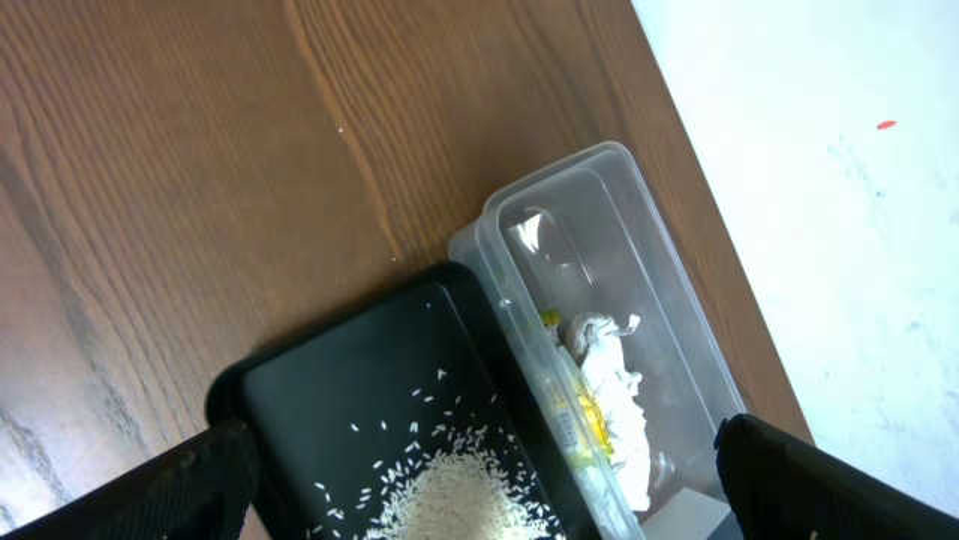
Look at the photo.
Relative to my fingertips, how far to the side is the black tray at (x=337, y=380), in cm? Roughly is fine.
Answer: Best guess: 10 cm to the left.
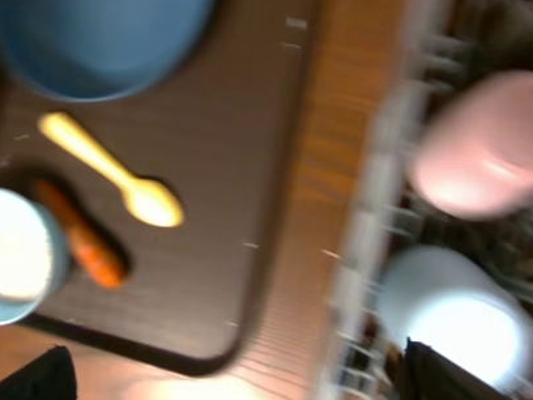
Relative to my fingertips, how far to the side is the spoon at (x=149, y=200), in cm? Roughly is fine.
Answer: Best guess: 7 cm to the left.
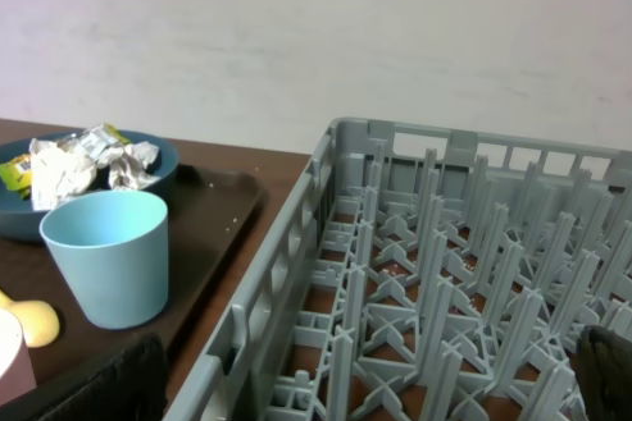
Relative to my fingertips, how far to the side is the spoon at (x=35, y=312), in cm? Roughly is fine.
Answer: Best guess: 24 cm to the left.
